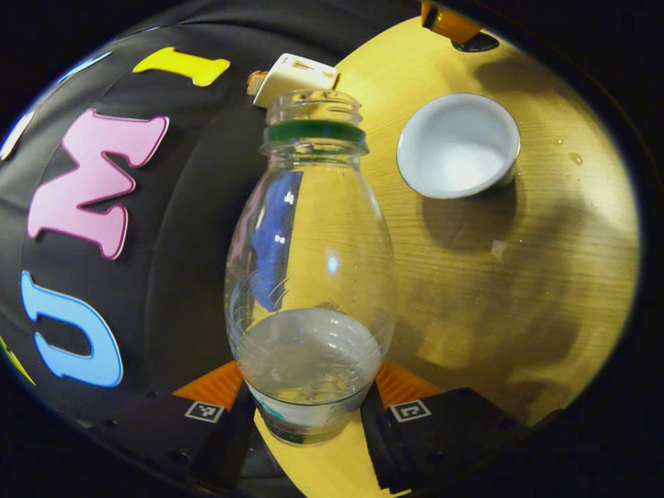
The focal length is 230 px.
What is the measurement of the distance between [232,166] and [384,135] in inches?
13.73

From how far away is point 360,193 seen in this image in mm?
67

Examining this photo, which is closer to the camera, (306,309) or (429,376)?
(306,309)

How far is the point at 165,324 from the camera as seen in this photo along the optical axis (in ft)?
1.12

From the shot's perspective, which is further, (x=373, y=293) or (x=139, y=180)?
(x=139, y=180)

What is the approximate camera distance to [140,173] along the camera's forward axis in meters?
0.29

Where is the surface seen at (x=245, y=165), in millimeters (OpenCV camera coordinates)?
(-191, -218, 443)

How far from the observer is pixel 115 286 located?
0.27 metres

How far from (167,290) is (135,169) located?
295 millimetres

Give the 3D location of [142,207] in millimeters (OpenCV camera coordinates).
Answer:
(-361, -97, 305)

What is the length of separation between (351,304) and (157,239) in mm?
434

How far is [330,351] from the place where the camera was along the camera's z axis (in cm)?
6.5

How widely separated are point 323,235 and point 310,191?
0.050ft

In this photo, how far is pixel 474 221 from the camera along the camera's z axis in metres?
0.13

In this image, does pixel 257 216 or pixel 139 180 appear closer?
pixel 257 216

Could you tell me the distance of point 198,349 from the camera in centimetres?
38.7

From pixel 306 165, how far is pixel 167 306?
1.512 feet

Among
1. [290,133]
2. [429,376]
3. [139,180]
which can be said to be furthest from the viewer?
[139,180]

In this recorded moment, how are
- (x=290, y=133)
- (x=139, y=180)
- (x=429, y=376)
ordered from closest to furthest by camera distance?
(x=290, y=133) → (x=429, y=376) → (x=139, y=180)

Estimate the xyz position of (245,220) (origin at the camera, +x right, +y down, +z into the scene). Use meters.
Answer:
(-0.027, -0.010, 0.065)

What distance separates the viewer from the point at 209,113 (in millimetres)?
370

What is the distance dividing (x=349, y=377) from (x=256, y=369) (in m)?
0.03

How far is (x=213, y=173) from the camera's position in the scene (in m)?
0.40
